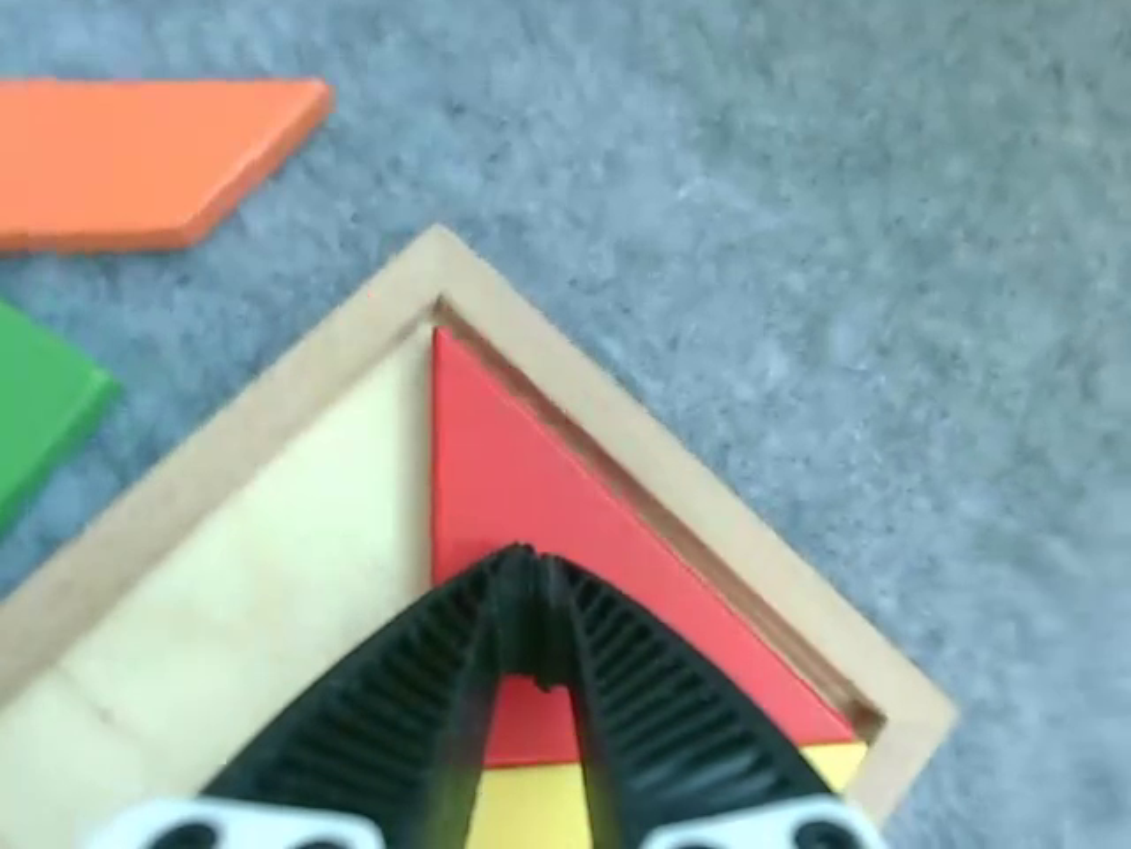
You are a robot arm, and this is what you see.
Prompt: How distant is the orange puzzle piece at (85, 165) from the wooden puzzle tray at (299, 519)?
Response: 6.2 centimetres

